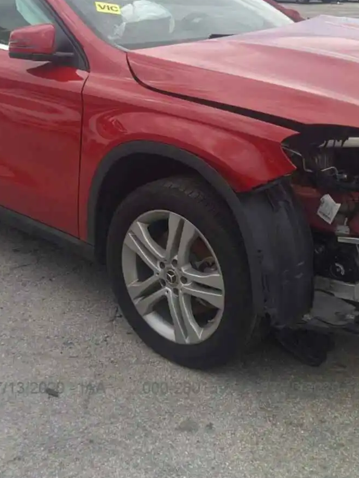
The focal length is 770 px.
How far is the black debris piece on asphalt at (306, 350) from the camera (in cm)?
332.0
